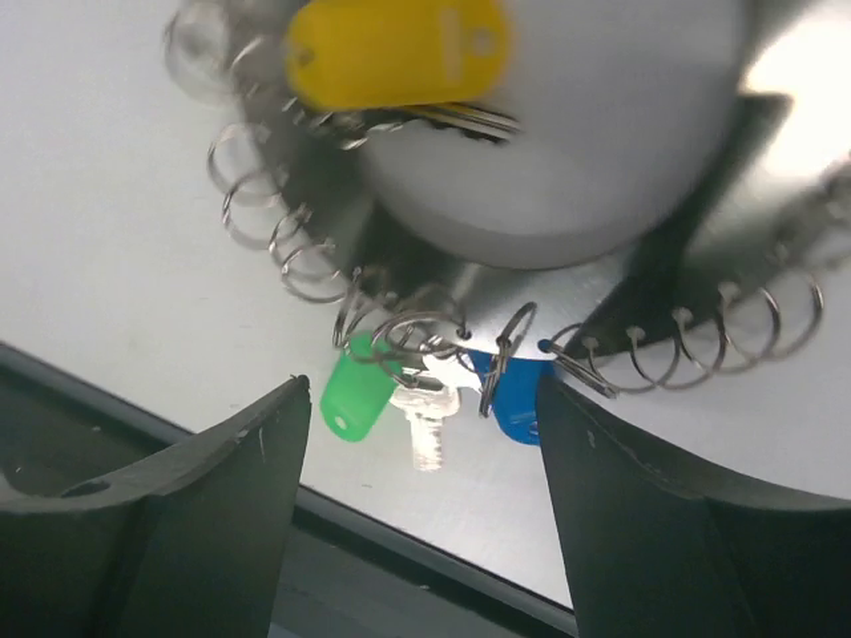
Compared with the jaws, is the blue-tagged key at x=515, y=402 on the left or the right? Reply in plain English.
Measured against the claw, the blue-tagged key at x=515, y=402 lies right.
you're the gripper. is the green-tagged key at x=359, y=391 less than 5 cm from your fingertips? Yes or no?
Yes.
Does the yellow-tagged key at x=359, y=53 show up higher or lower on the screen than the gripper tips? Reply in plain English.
The yellow-tagged key at x=359, y=53 is higher in the picture.
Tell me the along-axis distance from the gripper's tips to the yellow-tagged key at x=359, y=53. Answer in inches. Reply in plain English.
Counting only the direction the gripper points, the yellow-tagged key at x=359, y=53 is ahead of the jaw tips by 1.4 in.
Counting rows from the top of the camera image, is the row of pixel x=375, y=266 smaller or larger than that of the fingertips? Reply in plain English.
The row number is smaller for pixel x=375, y=266.
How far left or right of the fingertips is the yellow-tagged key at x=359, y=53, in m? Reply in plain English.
For the fingers to line up with the yellow-tagged key at x=359, y=53, the hand should shift 0.013 m to the left.
